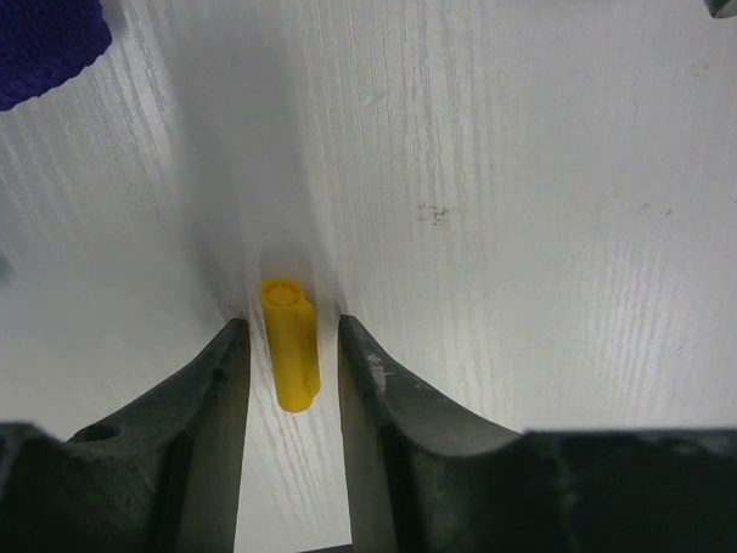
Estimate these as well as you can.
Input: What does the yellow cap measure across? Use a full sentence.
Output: In reality, the yellow cap is 13 mm wide.
